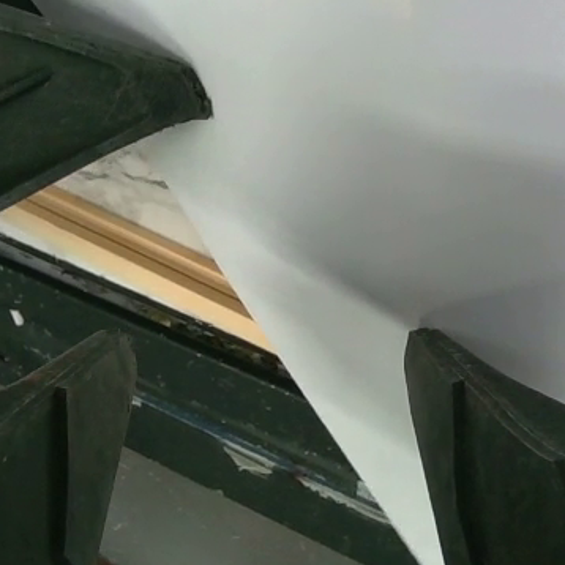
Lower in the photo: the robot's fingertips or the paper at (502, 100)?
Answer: The robot's fingertips
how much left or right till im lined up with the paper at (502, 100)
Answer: 4.3 cm right
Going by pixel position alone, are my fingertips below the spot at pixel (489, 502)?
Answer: No
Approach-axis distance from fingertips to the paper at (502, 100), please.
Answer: About 1.0 cm
